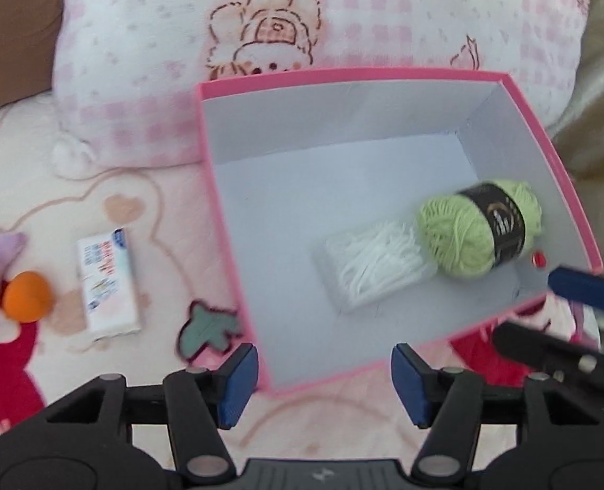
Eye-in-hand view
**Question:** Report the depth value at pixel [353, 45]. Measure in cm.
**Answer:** Estimated at 31.5 centimetres.

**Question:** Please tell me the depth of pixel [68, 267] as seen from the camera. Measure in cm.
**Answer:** 29.3 centimetres from the camera.

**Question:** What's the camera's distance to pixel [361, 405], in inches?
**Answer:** Around 11.7 inches.

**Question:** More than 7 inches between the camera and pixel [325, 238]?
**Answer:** Yep

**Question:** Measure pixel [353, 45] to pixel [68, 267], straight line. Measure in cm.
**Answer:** ~31.2 centimetres

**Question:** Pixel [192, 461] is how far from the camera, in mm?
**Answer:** Its depth is about 60 millimetres.

